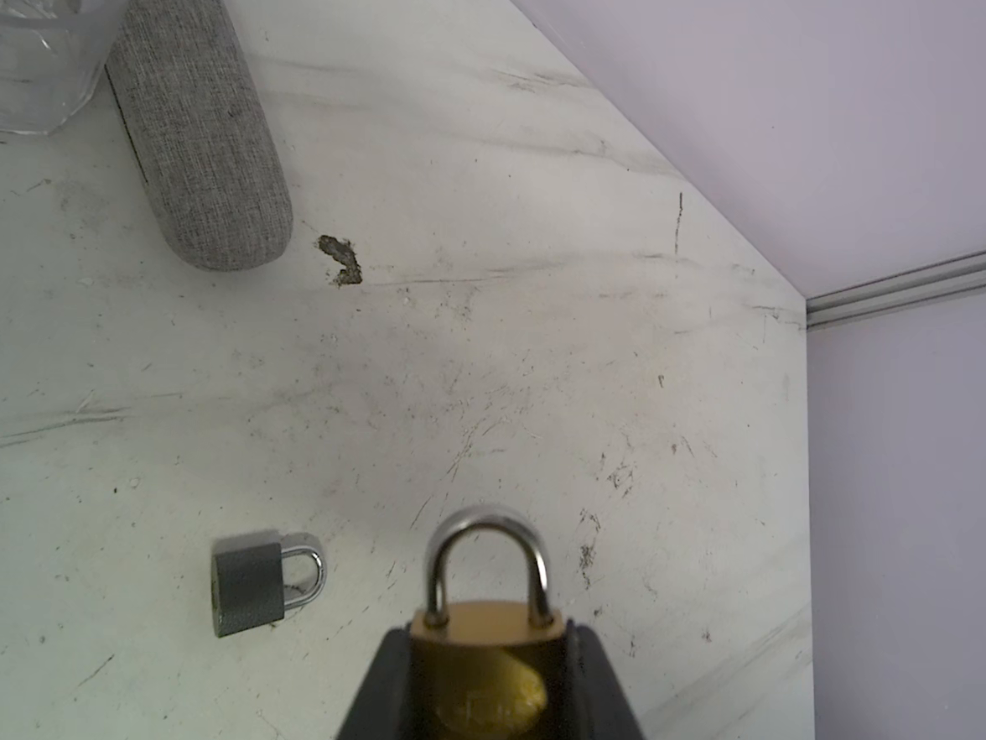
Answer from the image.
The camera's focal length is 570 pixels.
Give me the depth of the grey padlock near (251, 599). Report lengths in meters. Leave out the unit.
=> 0.251
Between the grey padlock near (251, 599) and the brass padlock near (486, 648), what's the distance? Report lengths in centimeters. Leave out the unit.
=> 20.9
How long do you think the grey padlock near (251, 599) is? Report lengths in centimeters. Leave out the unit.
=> 5.4
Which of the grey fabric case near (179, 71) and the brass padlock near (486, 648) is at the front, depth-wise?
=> brass padlock
